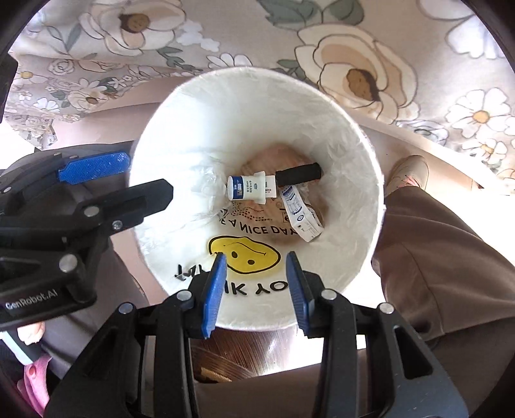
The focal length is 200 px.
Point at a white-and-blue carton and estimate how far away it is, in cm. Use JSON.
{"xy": [298, 212], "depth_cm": 31.7}
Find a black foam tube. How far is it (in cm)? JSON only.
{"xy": [298, 174], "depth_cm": 37.0}
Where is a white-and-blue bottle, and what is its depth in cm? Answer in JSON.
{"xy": [246, 190], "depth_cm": 35.7}
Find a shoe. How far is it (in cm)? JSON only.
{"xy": [407, 174], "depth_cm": 30.0}
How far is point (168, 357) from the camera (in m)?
0.042
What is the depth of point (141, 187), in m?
0.085
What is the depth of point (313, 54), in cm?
9.5
